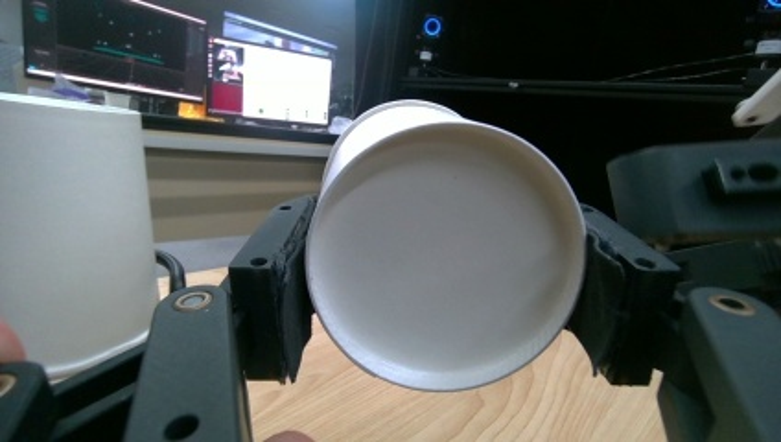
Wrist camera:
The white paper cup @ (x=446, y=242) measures 5.8 cm across.
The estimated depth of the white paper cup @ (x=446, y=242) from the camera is 8.7 cm.
